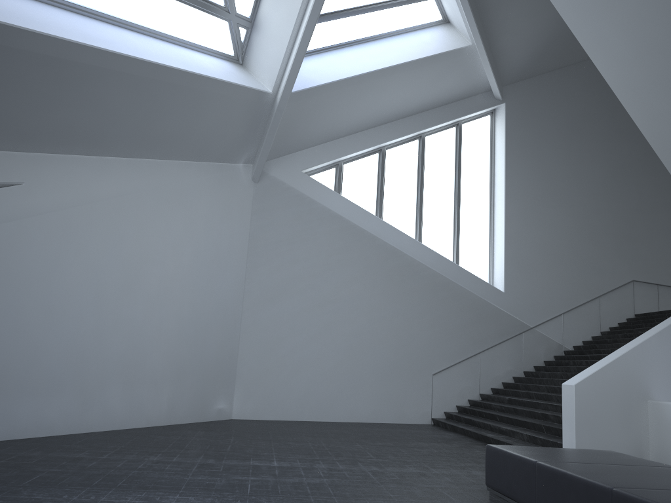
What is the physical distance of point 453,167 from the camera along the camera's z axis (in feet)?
57.1

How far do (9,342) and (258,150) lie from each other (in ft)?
23.5

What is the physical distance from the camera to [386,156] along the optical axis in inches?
650

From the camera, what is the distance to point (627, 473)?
4.86 m

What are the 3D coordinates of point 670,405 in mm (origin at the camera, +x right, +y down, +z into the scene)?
(5182, 2376, 8985)

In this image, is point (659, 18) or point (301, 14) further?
point (301, 14)

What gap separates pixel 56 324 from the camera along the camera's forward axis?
891 cm

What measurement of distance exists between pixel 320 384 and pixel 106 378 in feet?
18.4

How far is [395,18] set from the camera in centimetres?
1448

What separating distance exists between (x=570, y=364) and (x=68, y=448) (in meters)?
12.5

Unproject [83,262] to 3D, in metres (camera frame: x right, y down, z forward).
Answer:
(-4.08, 0.19, 9.40)

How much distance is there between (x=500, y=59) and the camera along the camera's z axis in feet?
54.4

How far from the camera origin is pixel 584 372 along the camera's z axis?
8.99 metres

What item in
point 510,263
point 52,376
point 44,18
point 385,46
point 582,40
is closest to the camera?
point 44,18

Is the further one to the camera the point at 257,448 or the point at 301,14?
the point at 301,14

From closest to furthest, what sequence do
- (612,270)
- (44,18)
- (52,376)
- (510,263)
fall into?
(44,18)
(52,376)
(510,263)
(612,270)

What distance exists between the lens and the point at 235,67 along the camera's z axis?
40.2 feet

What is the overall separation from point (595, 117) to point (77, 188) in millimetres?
16578

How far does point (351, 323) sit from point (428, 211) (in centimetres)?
434

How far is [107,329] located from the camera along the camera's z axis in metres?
9.82

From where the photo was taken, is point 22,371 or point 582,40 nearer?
point 22,371

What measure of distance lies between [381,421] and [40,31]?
11.1m

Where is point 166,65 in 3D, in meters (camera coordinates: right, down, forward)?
(-2.80, -3.08, 9.60)
